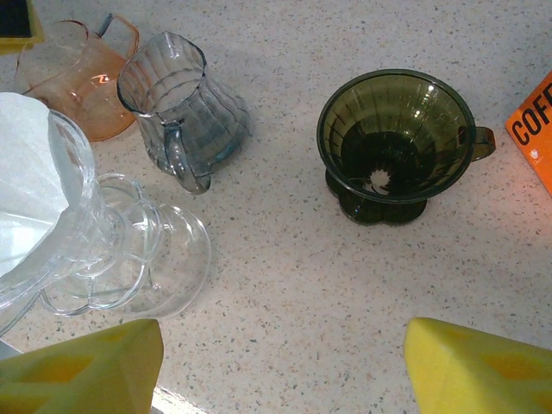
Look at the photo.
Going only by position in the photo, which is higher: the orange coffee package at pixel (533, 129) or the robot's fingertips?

The orange coffee package at pixel (533, 129) is higher in the photo.

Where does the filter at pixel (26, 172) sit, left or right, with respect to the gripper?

Pretty sure it's left.

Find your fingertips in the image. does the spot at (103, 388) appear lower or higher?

The spot at (103, 388) is lower in the image.

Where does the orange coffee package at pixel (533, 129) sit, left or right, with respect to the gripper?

Pretty sure it's right.

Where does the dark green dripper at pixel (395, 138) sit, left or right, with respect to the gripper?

Pretty sure it's right.

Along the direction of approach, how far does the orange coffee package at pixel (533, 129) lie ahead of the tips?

8.0 inches ahead.

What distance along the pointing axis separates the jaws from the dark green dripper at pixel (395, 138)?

8.4 inches forward.

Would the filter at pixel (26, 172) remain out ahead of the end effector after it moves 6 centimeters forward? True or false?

True.

